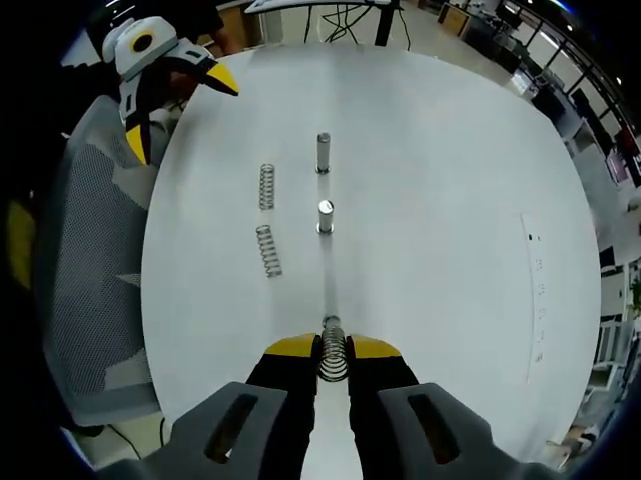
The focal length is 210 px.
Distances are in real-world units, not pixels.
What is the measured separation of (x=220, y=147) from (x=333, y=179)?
164mm

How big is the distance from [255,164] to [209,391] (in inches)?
11.02

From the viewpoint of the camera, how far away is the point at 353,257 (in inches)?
8.46

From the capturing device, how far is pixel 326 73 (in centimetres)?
28.8

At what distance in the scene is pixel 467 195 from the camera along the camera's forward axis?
24.0 centimetres

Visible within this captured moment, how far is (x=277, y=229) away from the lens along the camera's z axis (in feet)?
0.717

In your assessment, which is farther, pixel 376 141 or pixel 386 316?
pixel 376 141

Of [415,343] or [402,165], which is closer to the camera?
[415,343]

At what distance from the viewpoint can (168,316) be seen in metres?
0.190

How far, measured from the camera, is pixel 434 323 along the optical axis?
20.1cm

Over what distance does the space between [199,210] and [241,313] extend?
0.435 ft

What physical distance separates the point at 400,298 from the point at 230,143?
28.6 centimetres

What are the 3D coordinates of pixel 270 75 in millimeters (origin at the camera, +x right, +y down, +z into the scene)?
(-105, -307, 285)

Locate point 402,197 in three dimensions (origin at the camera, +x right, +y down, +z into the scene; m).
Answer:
(0.086, -0.055, 0.233)

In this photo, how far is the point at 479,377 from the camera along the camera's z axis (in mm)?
184

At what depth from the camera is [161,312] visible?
190 mm

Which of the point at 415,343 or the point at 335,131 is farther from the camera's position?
the point at 335,131
